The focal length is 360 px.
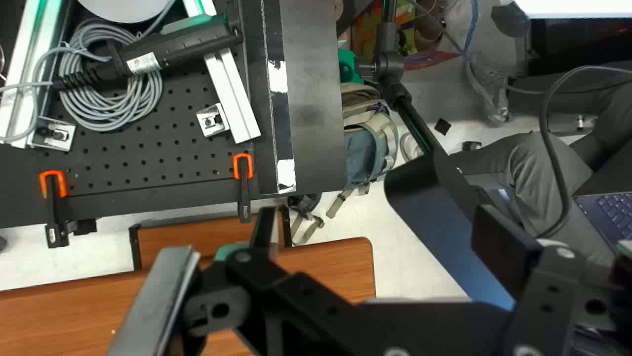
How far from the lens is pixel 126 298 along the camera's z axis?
528 mm

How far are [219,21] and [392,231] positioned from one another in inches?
43.12

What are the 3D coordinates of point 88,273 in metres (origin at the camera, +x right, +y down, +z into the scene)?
(-0.772, 0.322, 1.230)

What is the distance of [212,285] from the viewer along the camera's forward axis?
0.108 m

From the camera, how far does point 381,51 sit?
41.5 cm

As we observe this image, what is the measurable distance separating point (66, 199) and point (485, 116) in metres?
1.461

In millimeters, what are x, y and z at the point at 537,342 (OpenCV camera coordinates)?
(44, 32, 72)

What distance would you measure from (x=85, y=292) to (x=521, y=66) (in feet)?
5.338

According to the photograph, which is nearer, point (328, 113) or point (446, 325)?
point (446, 325)

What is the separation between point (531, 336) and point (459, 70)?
5.105ft

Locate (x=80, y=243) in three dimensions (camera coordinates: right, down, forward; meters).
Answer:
(-0.793, 0.217, 1.222)

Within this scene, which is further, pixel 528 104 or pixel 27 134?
pixel 528 104

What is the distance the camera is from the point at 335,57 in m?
0.603

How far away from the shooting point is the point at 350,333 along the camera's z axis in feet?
0.247

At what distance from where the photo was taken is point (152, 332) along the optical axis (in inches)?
3.12

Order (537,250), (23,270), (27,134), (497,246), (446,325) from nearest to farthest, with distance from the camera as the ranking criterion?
(446,325) → (537,250) → (497,246) → (27,134) → (23,270)

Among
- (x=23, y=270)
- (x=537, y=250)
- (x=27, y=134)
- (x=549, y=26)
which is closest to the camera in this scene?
(x=537, y=250)

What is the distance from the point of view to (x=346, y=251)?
0.597m

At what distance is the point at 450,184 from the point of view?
186 millimetres

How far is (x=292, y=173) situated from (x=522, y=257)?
47.3cm

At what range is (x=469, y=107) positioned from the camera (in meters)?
1.476

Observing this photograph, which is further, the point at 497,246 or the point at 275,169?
the point at 275,169

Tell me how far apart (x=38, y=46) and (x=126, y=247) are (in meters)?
0.924
